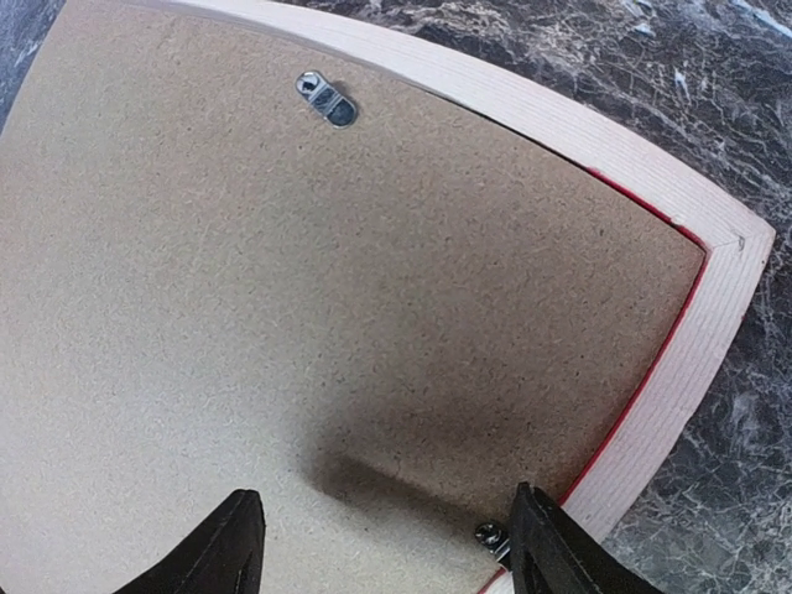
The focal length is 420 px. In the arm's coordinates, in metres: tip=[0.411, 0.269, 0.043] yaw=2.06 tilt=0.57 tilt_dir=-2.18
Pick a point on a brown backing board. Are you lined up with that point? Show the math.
Brown backing board: pixel (400, 316)
Spot straight below the gripper: (405, 485)
Gap right in the image ≈ -0.001 m
Gap up in the image ≈ 0.048 m
Image right, in the arm's axes = (cos(yaw), sin(yaw)) = (cos(2.06), sin(2.06)) = (-0.470, 0.883)
Image up, in the arm's axes = (-sin(yaw), cos(yaw)) = (-0.883, -0.470)
Move = gap right · image right + gap up · image up = -0.001 · (-0.470, 0.883) + 0.048 · (-0.883, -0.470) = (-0.042, -0.023) m
Goal = tip + move = (0.411, 0.269) + (-0.042, -0.023) = (0.369, 0.246) m
Length of the move = √((-0.042)² + (-0.023)²) = 0.048 m
Lined up (within 0.02 m)? 0.048 ≥ 0.02, so no
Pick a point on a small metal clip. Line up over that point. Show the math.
Small metal clip: pixel (317, 92)
Spot straight below the gripper: (405, 485)
Gap right in the image ≈ -0.027 m
Gap up in the image ≈ 0.119 m
Image right, in the arm's axes = (cos(yaw), sin(yaw)) = (cos(2.06), sin(2.06)) = (-0.470, 0.883)
Image up, in the arm's axes = (-sin(yaw), cos(yaw)) = (-0.883, -0.470)
Move = gap right · image right + gap up · image up = -0.027 · (-0.470, 0.883) + 0.119 · (-0.883, -0.470) = (-0.092, -0.080) m
Goal = tip + move = (0.411, 0.269) + (-0.092, -0.080) = (0.319, 0.189) m
Length of the move = √((-0.092)² + (-0.080)²) = 0.122 m
Lined up to begin with (within 0.02 m)? 0.122 ≥ 0.02, so no
